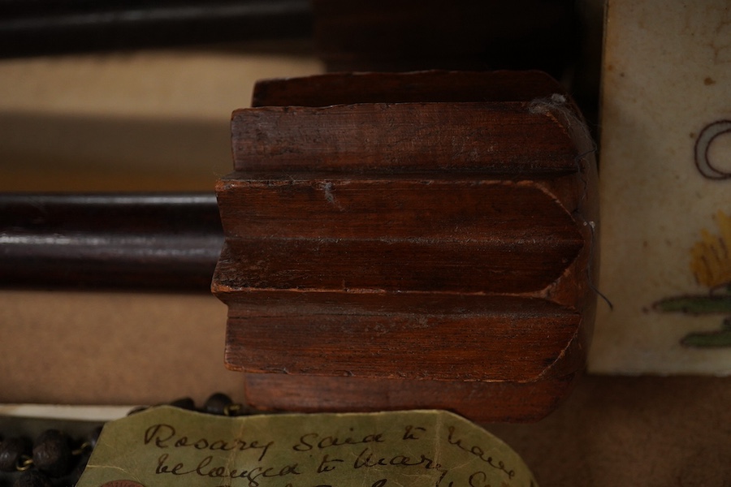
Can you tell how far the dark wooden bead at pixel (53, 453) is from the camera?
19 cm.
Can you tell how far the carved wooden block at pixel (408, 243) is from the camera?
17 cm.
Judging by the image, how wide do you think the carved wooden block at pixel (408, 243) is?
6 cm.
